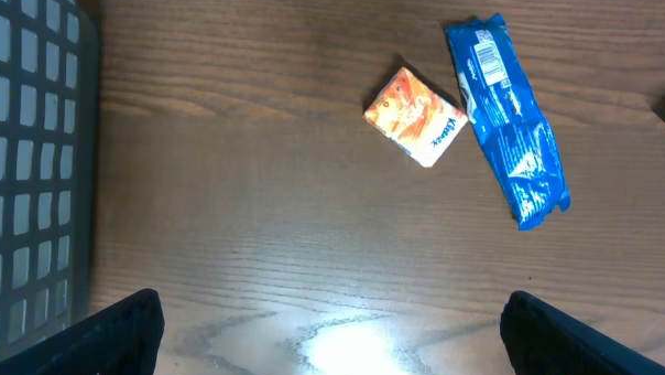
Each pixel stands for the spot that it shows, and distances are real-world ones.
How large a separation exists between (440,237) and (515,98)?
0.448ft

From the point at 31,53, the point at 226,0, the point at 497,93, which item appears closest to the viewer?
the point at 31,53

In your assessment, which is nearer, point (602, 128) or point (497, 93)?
point (497, 93)

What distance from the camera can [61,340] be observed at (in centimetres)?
6.7

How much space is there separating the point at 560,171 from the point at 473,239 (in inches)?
3.68

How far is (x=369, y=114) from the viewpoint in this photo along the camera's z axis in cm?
30.8

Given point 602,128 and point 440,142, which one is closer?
point 440,142

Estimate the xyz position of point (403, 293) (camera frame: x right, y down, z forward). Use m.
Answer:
(0.067, 0.100, 0.338)

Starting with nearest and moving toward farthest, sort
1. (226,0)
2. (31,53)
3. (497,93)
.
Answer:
(31,53) → (497,93) → (226,0)

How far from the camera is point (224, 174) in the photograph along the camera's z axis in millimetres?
336

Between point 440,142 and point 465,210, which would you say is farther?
point 465,210

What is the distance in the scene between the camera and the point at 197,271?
34.0 cm

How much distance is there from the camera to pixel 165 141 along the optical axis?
13.21 inches

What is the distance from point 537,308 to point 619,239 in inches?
13.23

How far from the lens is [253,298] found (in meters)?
0.340

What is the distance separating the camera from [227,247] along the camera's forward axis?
33.9 cm

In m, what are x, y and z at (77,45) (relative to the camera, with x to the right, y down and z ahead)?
(-0.209, -0.116, 0.288)

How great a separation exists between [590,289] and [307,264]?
26.8 cm

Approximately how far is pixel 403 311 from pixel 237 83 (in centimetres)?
26.5

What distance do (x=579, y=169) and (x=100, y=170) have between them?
1.481 feet

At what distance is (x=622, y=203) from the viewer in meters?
0.333

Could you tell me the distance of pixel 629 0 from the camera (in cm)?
32.7

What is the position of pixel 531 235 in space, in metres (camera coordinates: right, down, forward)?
(0.186, 0.045, 0.335)
